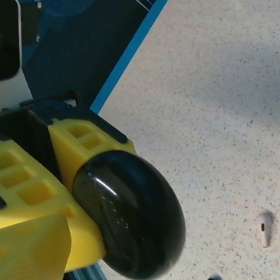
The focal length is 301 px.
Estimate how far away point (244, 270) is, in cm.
31.2
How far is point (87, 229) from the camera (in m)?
0.101
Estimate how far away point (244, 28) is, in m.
0.484
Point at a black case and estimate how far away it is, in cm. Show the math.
Location: (132, 215)
Opposite edges: (104, 152), (162, 273)
Apparent size = sqrt((162 - 104)^2 + (273 - 152)^2) = 134 px
Physical size: about 4.6 cm
Distance = focal length * physical size / apparent size = 301 * 4.6 / 134 = 10.3 cm
